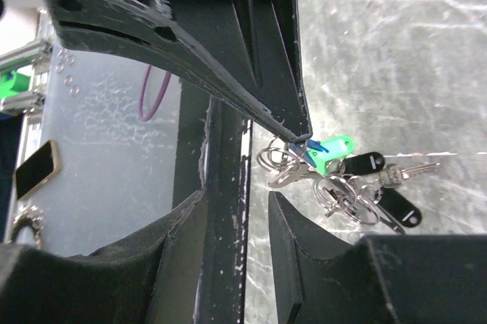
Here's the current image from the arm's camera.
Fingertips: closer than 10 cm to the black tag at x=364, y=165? Nope
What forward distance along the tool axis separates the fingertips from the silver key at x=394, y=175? 10 cm
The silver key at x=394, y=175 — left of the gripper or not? Nope
